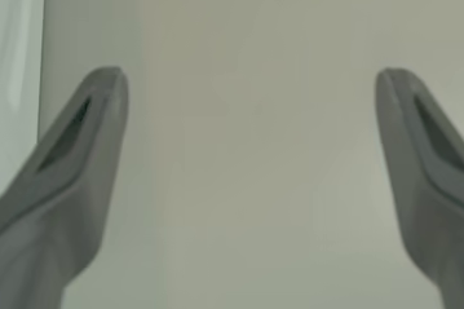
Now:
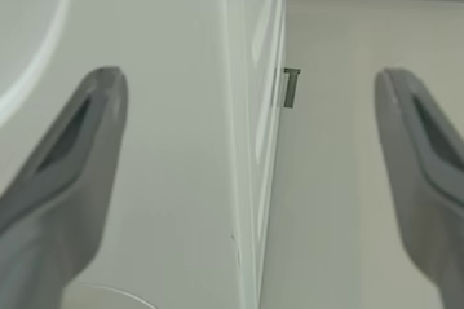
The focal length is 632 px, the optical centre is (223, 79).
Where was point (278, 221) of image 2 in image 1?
[57, 89]
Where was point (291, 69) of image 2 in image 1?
out of view
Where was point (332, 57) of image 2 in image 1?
out of view
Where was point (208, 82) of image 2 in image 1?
out of view
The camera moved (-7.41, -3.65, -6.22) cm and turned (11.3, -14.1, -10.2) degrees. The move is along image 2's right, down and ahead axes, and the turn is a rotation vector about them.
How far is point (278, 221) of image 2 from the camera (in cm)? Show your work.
In image 1: (57, 89)
Lens distortion: small
Corrected for the turn = (57, 89) rotated by (-11.3, 14.1, 10.2) degrees = (204, 197)
Disparity in x = 204 - 278 = -74 px
Pixels from centre = 204 - 223 = -19 px
Depth = (focal length * move right - pixels from centre * move ahead) / disparity = (632 * (-7.41) - (-19) * (-6.22)) / (-74) = (-4683.12 - 118.18) / (-74) = -4801.3 / (-74) = 64.9 cm
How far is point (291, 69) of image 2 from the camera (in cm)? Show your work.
In image 1: out of view, so can't triangulate
Estimated depth ≈ 86.8 cm
